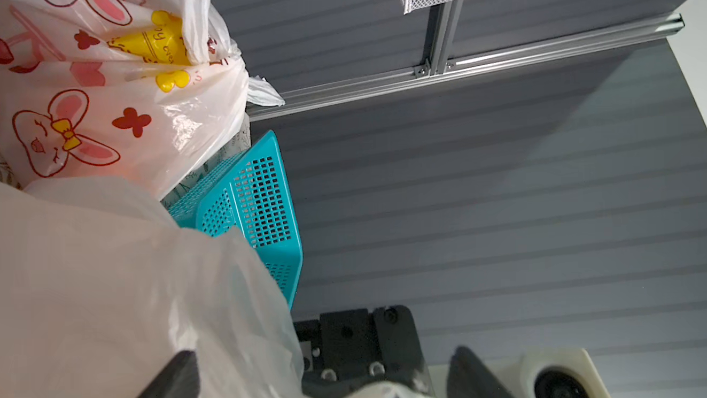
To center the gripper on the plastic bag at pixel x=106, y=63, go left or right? left
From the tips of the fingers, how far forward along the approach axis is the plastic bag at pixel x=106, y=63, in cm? 21.8
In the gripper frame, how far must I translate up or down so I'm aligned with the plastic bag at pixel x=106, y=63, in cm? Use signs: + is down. -2.6
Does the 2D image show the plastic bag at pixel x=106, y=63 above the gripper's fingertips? yes
